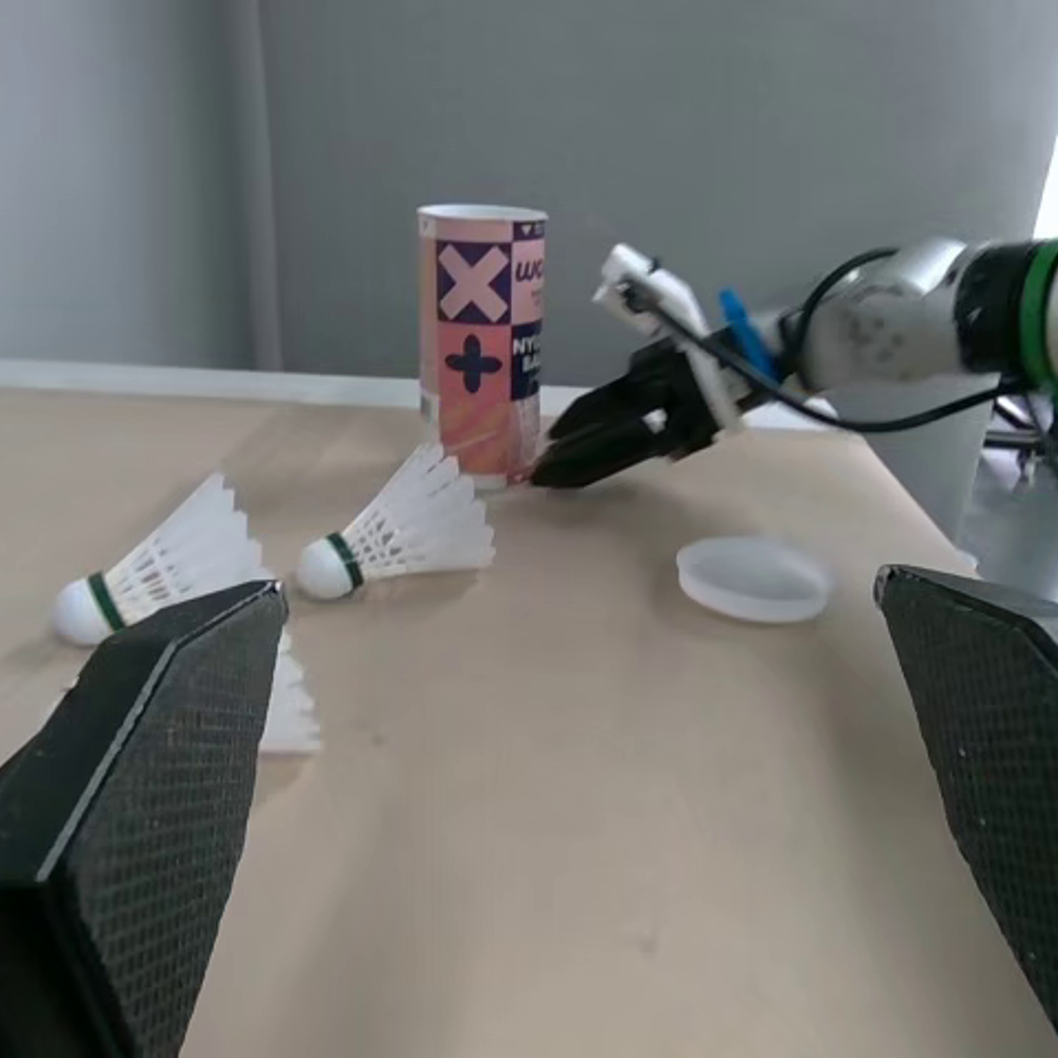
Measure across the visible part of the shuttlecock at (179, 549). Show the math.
Actual size ≈ 7.4 cm
Edge pixels: (58, 595), (246, 525)
Size in the image = √((246 − 58)² + (595 − 525)²) = 201 px
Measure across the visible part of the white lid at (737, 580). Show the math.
Actual size ≈ 7.1 cm
Edge pixels: (679, 580), (832, 580)
Size in the image = 832 − 679 = 153 px
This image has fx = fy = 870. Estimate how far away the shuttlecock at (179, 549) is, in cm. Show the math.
Distance from the camera = focal length × actual size / size in the image = 870 × 7.4 / 201 = 32.0 cm
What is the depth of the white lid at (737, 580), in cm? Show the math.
Distance from the camera = focal length × actual size / size in the image = 870 × 7.1 / 153 = 40.4 cm
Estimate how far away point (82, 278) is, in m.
0.864
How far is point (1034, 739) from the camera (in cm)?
7.3
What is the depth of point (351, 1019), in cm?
19.2
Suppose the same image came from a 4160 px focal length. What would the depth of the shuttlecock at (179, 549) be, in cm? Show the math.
Distance from the camera = focal length × actual size / size in the image = 4160 × 7.4 / 201 = 153.2 cm
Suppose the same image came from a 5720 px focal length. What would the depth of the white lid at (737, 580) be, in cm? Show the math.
Distance from the camera = focal length × actual size / size in the image = 5720 × 7.1 / 153 = 265.4 cm
